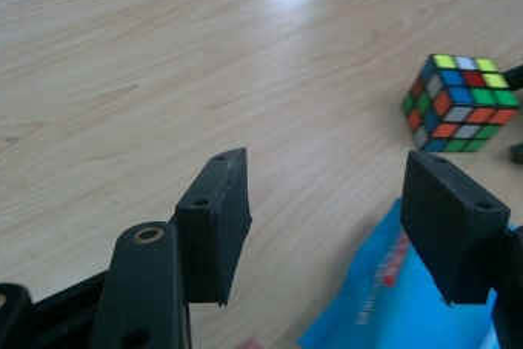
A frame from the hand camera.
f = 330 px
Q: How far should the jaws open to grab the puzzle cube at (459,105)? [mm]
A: About 86mm
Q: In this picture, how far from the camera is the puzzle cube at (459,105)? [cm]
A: About 23.4cm
